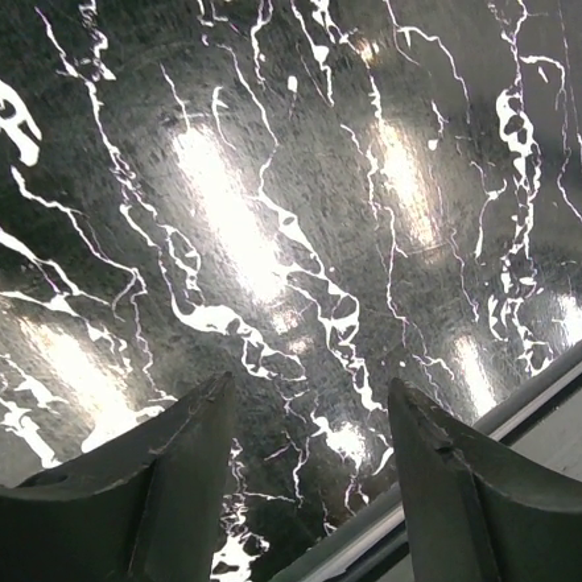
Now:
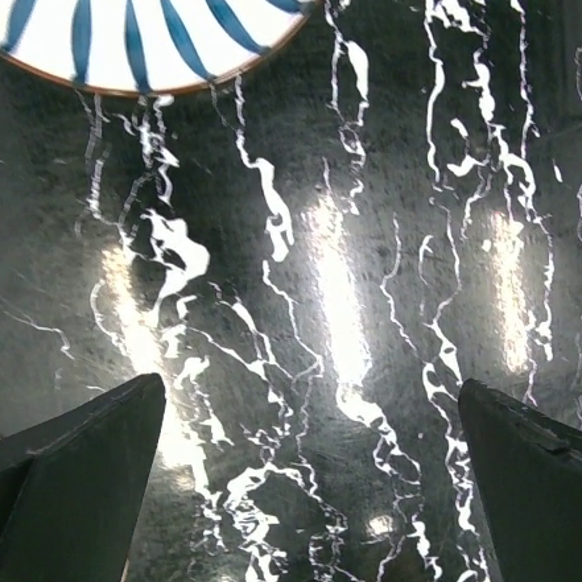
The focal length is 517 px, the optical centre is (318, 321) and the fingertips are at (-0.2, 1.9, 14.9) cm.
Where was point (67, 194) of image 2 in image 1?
out of view
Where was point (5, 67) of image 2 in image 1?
out of view
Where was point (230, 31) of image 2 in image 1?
out of view
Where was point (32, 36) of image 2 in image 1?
out of view
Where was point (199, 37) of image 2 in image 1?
out of view
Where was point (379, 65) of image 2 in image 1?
out of view
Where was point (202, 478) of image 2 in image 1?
[45, 450]
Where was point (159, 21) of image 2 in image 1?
out of view
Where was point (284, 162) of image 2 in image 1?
out of view
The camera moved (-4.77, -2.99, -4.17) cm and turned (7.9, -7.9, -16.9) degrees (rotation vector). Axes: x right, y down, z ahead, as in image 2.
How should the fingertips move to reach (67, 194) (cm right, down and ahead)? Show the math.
Same point in image 1: out of view, so can't triangulate
Depth ~ 24.2 cm
Right of the camera ~ -11.9 cm
Down from the camera ~ -6.0 cm
Offset = (right, down, depth) - fingertips = (-11.9, -6.0, 24.2) - (-0.2, 1.9, 14.9) = (-11.7, -7.9, 9.3) cm
Between the fingers? no
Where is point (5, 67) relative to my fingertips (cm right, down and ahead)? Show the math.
Same point in image 1: out of view, so can't triangulate
Depth ~ 22.3 cm
Right of the camera ~ -13.7 cm
Down from the camera ~ -11.1 cm
Offset = (right, down, depth) - fingertips = (-13.7, -11.1, 22.3) - (-0.2, 1.9, 14.9) = (-13.5, -13.0, 7.4) cm
Between the fingers? no
